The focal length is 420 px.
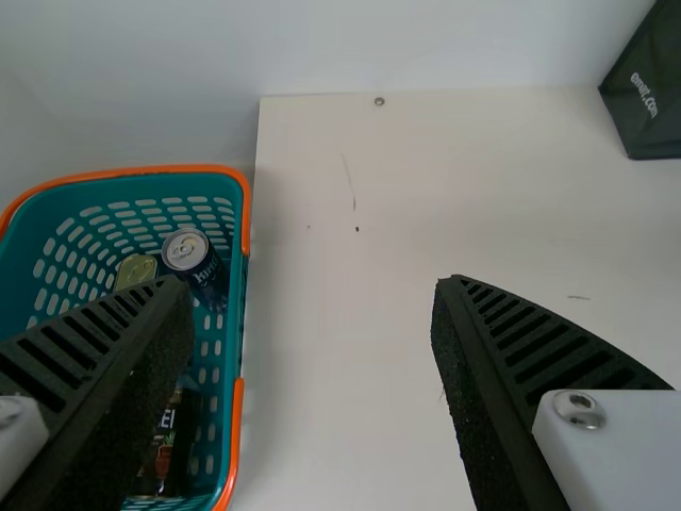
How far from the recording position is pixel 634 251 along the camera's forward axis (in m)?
0.478

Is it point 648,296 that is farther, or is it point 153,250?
point 153,250

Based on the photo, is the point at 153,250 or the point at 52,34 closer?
the point at 52,34

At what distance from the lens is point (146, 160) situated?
0.703 m

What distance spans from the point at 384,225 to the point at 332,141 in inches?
5.74

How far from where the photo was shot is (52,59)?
1.744 ft

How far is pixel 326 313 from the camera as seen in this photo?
1.489ft

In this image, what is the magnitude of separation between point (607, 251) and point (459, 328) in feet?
1.563

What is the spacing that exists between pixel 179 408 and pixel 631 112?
672 millimetres

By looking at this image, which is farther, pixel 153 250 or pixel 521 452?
pixel 153 250

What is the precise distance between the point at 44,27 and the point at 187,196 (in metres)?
0.260

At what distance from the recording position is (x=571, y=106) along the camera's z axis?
577 mm

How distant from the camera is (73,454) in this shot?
2.50 inches

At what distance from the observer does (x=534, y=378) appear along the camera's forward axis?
0.257ft

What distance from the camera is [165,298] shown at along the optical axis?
10.5 cm

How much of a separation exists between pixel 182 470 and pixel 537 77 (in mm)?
689

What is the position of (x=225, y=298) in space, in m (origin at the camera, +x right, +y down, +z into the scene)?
(-0.158, 0.067, 0.568)

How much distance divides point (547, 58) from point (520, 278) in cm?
31.4

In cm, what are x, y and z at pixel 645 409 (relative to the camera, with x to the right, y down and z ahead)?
(4.8, 2.5, 6.5)

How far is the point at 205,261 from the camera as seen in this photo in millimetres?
478

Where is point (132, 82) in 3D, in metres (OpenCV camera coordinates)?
(-0.287, -0.230, 0.567)

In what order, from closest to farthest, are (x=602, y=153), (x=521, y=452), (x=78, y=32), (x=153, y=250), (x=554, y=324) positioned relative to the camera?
(x=521, y=452) < (x=554, y=324) < (x=78, y=32) < (x=602, y=153) < (x=153, y=250)

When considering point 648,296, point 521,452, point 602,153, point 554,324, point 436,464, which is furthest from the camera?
point 602,153
